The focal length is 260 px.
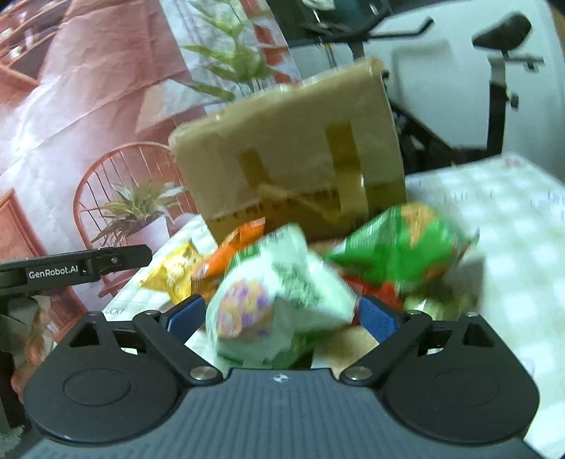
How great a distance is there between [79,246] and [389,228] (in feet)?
2.610

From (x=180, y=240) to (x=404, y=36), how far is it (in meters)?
1.183

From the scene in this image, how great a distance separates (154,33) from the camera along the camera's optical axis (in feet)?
1.872

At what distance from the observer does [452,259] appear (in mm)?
150

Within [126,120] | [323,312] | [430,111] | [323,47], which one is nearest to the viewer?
[323,312]

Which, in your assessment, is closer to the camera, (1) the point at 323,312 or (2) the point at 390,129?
(1) the point at 323,312

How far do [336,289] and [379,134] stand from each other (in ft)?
0.550

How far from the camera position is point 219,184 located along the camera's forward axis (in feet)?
1.123

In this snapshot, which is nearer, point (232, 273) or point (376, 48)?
point (232, 273)

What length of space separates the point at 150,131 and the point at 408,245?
0.736 metres

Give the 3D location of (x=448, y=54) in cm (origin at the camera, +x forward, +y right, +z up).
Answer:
(75.0, 70.3, 74.6)

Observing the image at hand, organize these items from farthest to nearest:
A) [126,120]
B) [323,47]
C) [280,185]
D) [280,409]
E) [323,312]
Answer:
1. [323,47]
2. [126,120]
3. [280,185]
4. [323,312]
5. [280,409]

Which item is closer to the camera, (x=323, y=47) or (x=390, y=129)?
(x=390, y=129)

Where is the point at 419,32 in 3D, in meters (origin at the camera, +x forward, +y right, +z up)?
(0.742, 0.574, 0.825)

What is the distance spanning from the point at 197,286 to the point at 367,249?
0.160 metres

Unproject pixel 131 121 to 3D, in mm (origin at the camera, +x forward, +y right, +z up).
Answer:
(623, -429, 317)

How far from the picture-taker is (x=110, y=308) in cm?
46.6

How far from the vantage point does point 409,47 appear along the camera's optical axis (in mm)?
880

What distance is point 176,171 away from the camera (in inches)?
28.94

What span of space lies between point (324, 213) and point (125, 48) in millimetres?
783

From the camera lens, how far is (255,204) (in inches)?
13.41

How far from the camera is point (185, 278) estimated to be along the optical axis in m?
0.349

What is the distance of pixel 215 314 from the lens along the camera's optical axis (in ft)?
0.662
